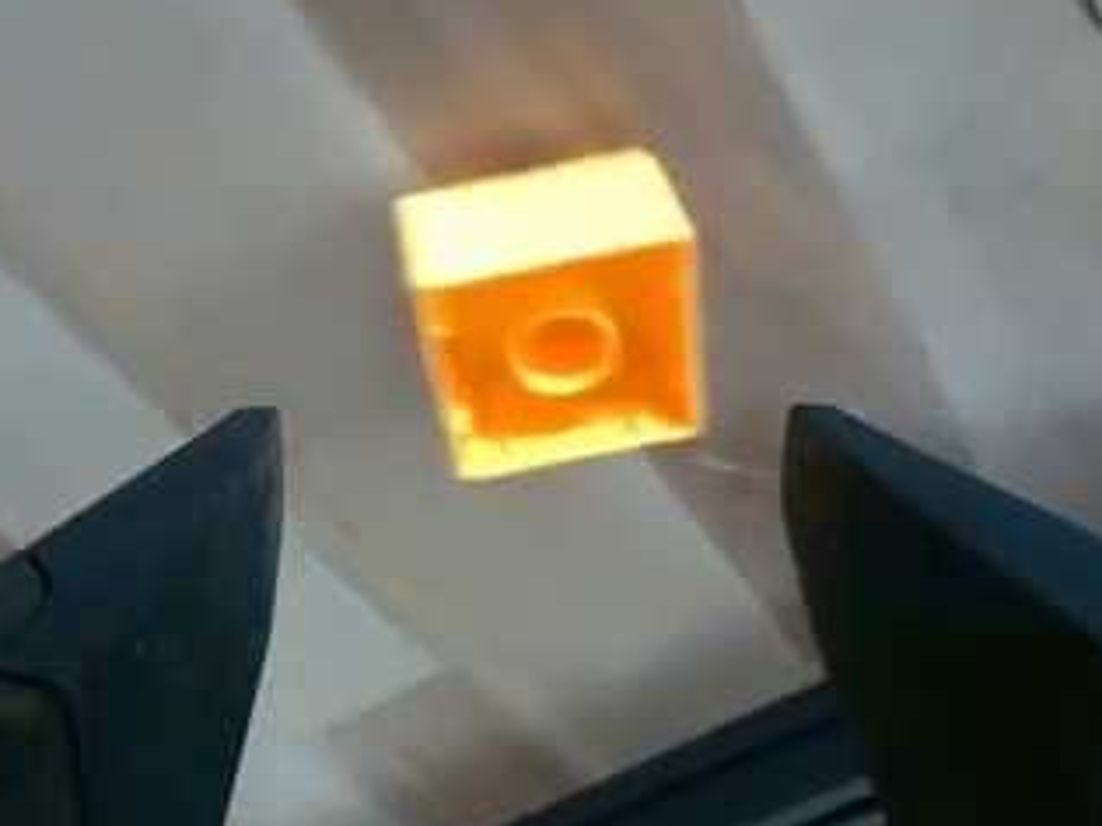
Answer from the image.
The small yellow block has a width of 1.3 inches.
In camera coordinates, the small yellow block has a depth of 5.2 inches.
